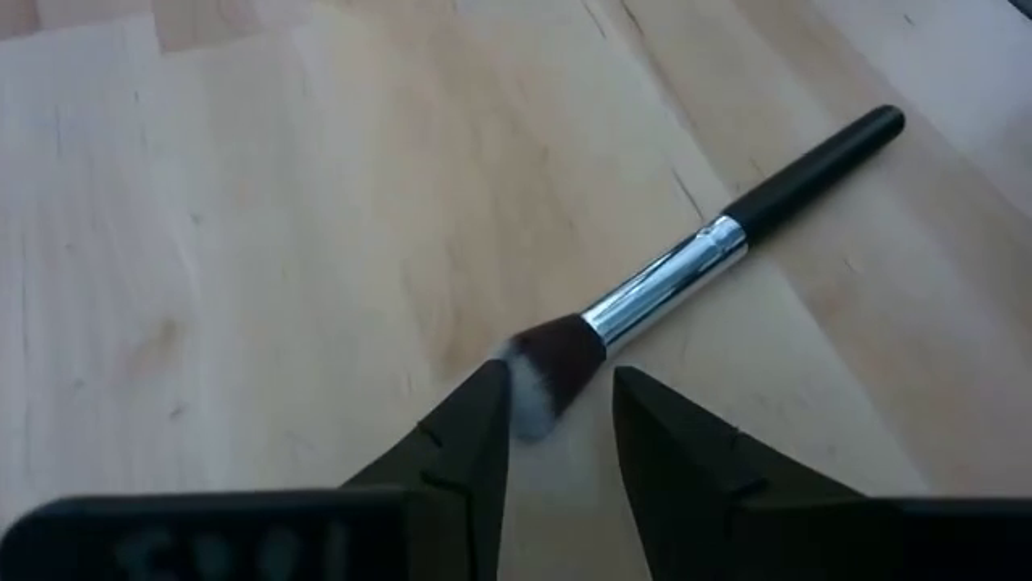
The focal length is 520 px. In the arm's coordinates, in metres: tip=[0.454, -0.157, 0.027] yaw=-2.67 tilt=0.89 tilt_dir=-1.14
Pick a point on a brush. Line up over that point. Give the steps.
Brush: at (553, 355)
Spot straight below the gripper: (569, 386)
Offset right in the picture ≈ -0.004 m
Offset up in the picture ≈ 0.005 m
Picture right, in the arm's axes = (cos(yaw), sin(yaw)) = (cos(-2.67), sin(-2.67)) = (-0.891, -0.454)
Picture up, in the arm's axes = (-sin(yaw), cos(yaw)) = (0.454, -0.891)
Move = offset right * picture right + offset up * picture up = -0.004 * (-0.891, -0.454) + 0.005 * (0.454, -0.891) = (0.006, -0.003) m
Target = tip + move = (0.454, -0.157) + (0.006, -0.003) = (0.460, -0.160) m
Length of the move = sqrt(0.006^2 + (-0.003)^2) = 0.007 m
Lined up before the move (within 0.02 m)? 0.007 < 0.02, so yes
